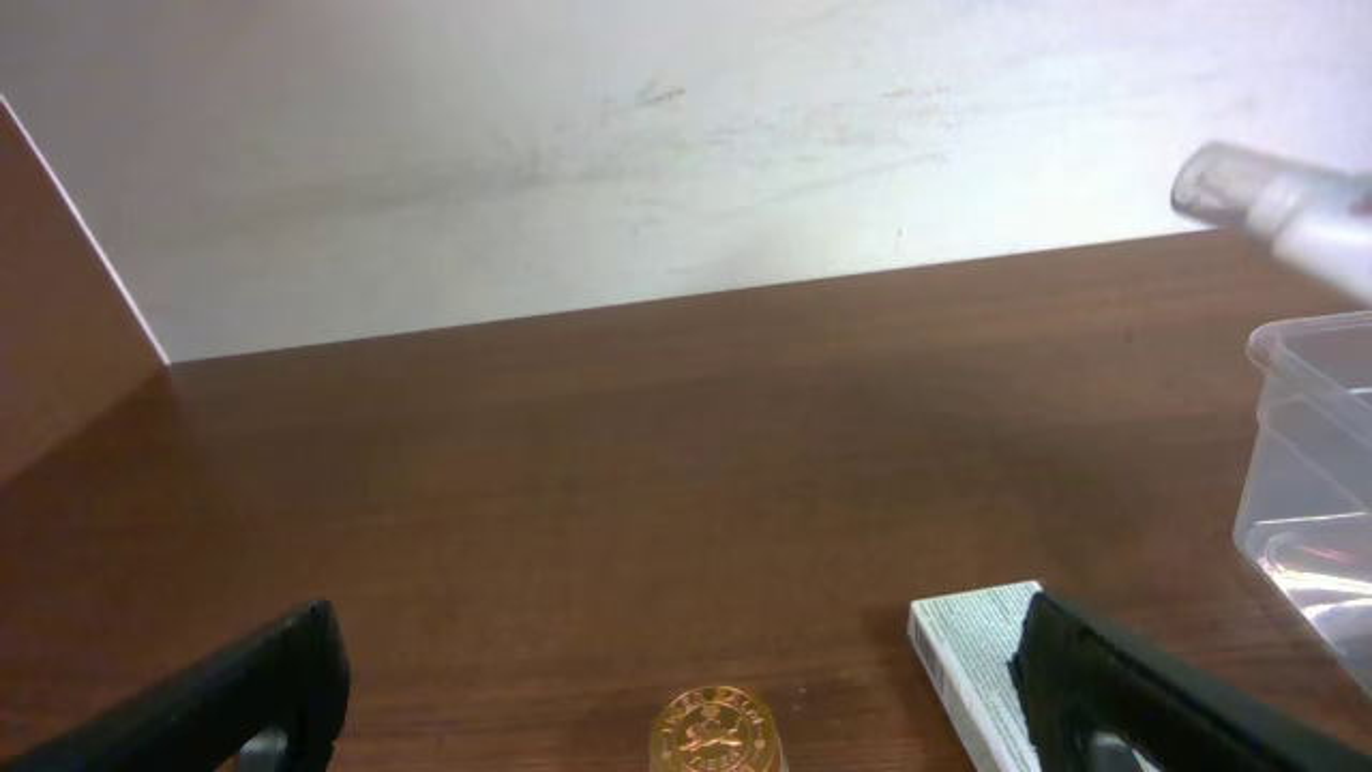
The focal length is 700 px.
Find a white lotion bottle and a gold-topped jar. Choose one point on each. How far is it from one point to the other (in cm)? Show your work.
White lotion bottle: pixel (1298, 204), depth ≈ 23.3 cm
Gold-topped jar: pixel (712, 728), depth ≈ 20.7 cm
Difference across the image ≈ 25.7 cm
Depth difference = 23.3 - 20.7 = 2.6 cm
Distance = sqrt(difference across the image^2 + depth difference^2) = sqrt(25.7^2 + 2.6^2) = 25.8 cm
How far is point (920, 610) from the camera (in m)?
0.266
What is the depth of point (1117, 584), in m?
0.292
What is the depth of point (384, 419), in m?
0.512
